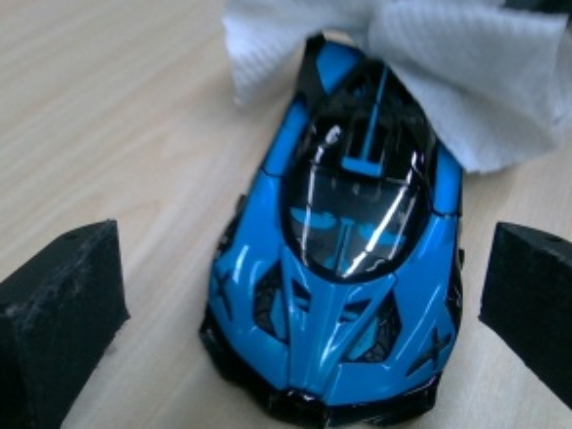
the spot at pixel (442, 324) observed depth: 11.1 cm
the spot at pixel (301, 108) distance to camera: 15.5 cm
Distance (the spot at pixel (262, 348), the spot at pixel (282, 406)): 1.5 cm
the spot at pixel (26, 71) depth from viewpoint: 20.2 cm
which farther the spot at pixel (262, 348) or the spot at pixel (131, 149): The spot at pixel (131, 149)
estimated depth of the spot at pixel (282, 406): 10.7 cm
the spot at pixel (352, 264) depth from viewpoint: 11.8 cm
